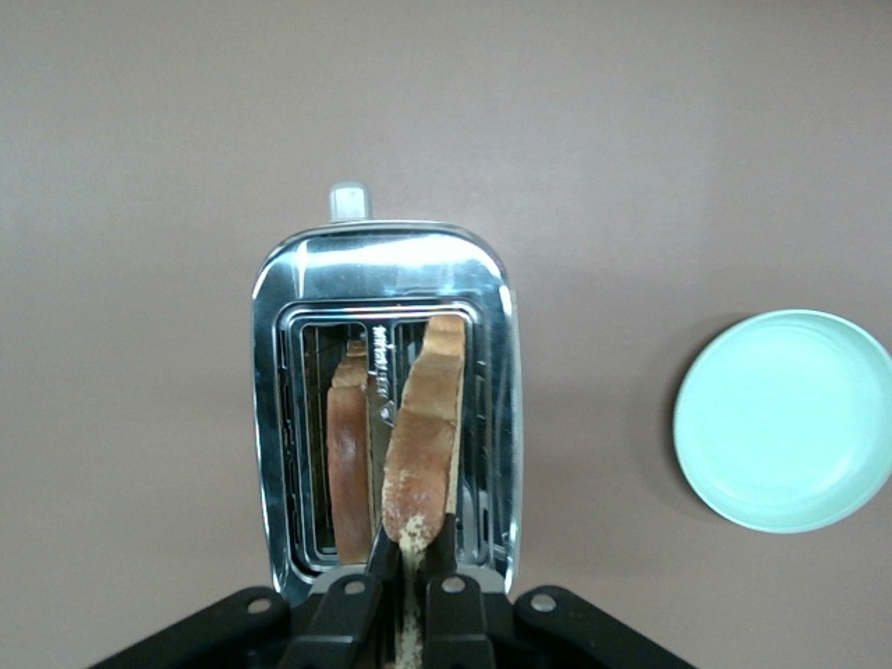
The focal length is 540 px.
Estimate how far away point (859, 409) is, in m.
0.48
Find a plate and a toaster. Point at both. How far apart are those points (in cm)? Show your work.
Plate: pixel (782, 425), depth ≈ 48.3 cm
Toaster: pixel (364, 279), depth ≈ 29.5 cm
Gap across the image ≈ 36.4 cm
Depth gap = 48.3 − 29.5 = 18.8 cm
Straight-line distance = √(gap across the image² + depth gap²) = √(36.4² + 18.8²) = 41.0 cm
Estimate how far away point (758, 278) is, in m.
0.47
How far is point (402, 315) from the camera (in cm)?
29.9
